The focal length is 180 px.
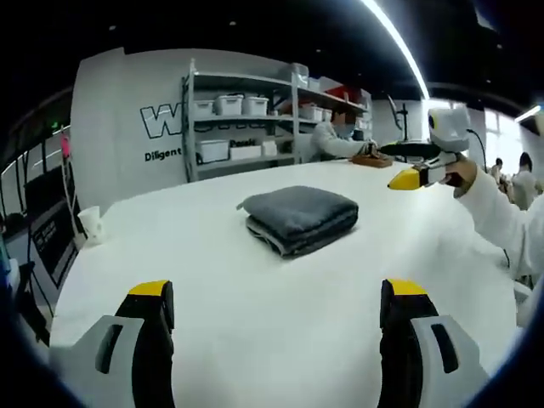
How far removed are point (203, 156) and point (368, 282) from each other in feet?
7.260

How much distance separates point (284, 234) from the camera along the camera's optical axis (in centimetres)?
26.7

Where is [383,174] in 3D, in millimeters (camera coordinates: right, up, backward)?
(632, 172, -912)

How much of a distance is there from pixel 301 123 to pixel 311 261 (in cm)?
334.3

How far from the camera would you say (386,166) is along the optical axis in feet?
3.927

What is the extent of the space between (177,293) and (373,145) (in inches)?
60.86

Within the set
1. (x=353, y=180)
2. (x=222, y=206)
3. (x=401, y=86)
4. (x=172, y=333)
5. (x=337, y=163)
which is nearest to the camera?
(x=172, y=333)

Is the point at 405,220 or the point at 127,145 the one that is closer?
the point at 405,220

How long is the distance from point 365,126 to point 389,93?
229.5 centimetres

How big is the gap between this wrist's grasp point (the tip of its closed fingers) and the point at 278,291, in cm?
10.1

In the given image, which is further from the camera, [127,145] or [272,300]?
[127,145]

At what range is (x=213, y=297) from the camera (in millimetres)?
194

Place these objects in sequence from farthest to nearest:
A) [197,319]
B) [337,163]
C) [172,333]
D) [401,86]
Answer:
[401,86] > [337,163] > [197,319] > [172,333]

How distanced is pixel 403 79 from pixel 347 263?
5.733m

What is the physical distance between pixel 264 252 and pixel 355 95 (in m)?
5.437

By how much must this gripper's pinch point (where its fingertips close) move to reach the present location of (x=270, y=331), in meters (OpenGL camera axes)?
(-0.002, -0.079, -0.027)

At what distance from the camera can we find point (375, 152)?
1264mm

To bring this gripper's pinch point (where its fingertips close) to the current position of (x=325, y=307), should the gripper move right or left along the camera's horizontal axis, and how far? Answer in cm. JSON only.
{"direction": "right", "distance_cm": 6.0}

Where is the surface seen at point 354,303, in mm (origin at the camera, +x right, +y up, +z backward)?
(93, -116, -175)

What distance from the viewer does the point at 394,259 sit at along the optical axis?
0.775 ft

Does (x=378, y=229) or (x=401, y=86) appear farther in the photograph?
(x=401, y=86)

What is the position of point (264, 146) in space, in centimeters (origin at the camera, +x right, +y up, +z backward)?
(-15.9, 84.3, -256.2)

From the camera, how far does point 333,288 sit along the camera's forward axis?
0.668 ft

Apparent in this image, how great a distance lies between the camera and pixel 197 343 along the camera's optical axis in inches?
5.06

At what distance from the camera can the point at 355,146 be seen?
52.28 inches

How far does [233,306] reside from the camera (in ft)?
0.601

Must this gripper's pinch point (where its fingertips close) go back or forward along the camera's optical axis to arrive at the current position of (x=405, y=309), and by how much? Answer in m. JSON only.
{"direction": "back", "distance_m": 0.062}
